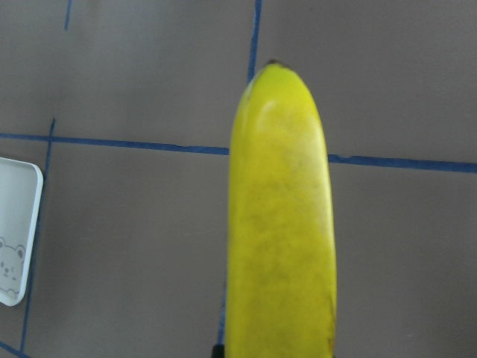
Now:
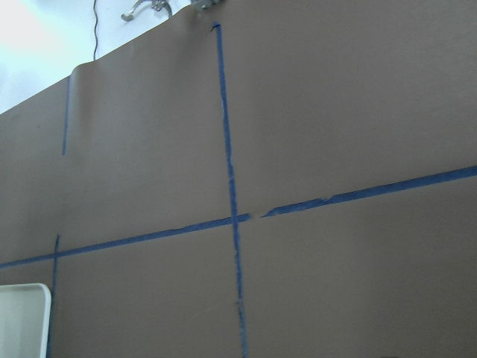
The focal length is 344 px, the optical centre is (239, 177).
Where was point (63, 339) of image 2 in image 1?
[52, 222]
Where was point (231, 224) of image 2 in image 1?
hidden
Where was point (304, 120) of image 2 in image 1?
[344, 63]
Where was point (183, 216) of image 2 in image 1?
[189, 135]
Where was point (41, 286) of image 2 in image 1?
[33, 166]
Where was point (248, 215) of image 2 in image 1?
hidden
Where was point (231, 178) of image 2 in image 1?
hidden
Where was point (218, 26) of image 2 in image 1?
out of view
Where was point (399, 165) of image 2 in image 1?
[431, 143]
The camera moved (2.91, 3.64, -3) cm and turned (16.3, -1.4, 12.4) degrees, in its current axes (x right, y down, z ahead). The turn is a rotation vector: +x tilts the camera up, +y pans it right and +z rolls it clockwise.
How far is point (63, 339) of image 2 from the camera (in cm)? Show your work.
Same point in image 1: (52, 222)
Lens distortion: small
Corrected for the turn = (52, 222) rotated by (-16.3, 1.4, -12.4) degrees = (71, 370)
Shift in y = 370 - 339 = 31 px
Pixels from centre = 370 - 177 = 193 px
Depth = (focal length · move down - pixels from centre · move ahead) / shift = (344 · 3.64 - 193 · (-3)) / 31 = (1252.16 - (-579)) / 31 = 1831.16 / 31 = 59.1 cm
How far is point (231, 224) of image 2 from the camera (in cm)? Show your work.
Same point in image 1: hidden, so can't triangulate
Depth by eye ≈ 48.2 cm
